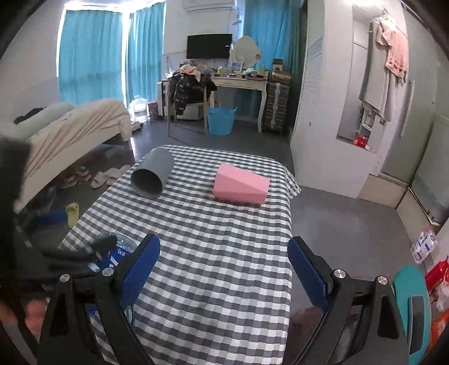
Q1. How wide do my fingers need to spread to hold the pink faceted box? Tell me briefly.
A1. 2.4 inches

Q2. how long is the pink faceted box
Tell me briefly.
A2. About 3.8 inches.

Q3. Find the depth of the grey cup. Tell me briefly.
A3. It's 13.6 inches away.

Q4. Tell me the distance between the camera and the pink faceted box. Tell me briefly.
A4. Looks like 12.1 inches.

